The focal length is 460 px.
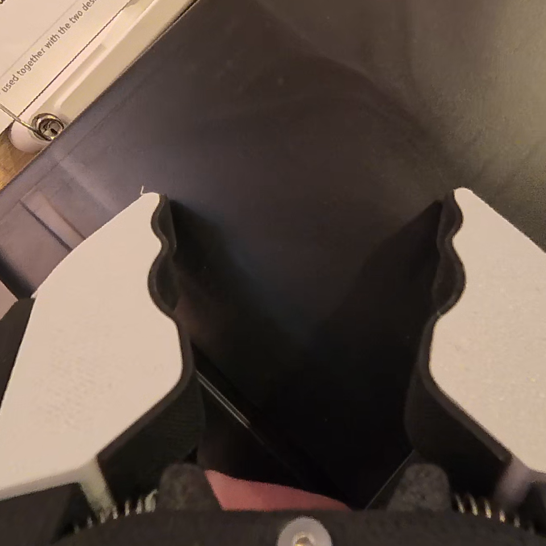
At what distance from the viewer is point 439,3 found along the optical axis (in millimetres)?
141

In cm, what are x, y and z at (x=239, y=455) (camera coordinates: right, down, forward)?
(-0.8, 5.1, 13.8)

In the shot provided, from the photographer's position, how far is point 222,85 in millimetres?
146

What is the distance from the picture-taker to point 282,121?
143mm

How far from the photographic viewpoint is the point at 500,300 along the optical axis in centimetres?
8.4

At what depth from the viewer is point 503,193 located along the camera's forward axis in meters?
0.135

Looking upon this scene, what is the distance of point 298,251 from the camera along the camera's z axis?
0.139 metres

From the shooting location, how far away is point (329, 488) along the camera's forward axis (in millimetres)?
135

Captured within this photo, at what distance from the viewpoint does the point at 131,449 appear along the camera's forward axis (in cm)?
6.9

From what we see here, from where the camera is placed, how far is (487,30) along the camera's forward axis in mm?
139
